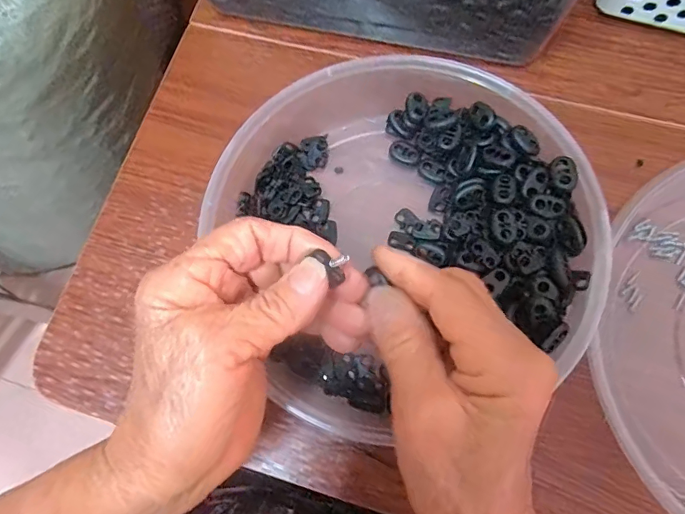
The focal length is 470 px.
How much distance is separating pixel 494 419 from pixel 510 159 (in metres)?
0.178

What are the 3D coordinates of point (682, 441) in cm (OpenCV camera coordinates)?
(19.2, 10.4, 26.7)

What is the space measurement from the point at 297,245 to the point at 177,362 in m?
0.067

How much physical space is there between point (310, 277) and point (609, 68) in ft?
0.960

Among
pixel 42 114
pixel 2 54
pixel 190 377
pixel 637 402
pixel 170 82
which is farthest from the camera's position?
pixel 42 114

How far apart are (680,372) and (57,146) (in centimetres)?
62.2

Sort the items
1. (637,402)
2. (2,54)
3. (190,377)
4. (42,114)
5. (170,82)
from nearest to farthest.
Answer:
(190,377), (637,402), (170,82), (2,54), (42,114)

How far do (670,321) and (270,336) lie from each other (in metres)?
0.248

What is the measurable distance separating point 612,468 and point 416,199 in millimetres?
193

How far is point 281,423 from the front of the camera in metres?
0.297

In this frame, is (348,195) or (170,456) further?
(348,195)

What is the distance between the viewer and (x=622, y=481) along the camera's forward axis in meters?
0.262

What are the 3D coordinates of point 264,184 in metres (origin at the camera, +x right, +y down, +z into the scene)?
(-0.050, -0.047, 0.304)

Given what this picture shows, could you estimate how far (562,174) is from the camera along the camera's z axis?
27.4 cm

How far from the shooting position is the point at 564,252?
268 mm

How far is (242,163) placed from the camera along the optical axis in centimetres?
29.4

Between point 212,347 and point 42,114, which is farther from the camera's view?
point 42,114

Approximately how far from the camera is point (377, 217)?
1.031ft

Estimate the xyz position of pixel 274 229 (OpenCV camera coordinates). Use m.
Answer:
(-0.030, -0.012, 0.205)

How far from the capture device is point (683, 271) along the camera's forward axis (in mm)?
294

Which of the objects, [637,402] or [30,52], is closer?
[637,402]

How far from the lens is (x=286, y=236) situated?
0.205 m

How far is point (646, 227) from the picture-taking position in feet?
0.992
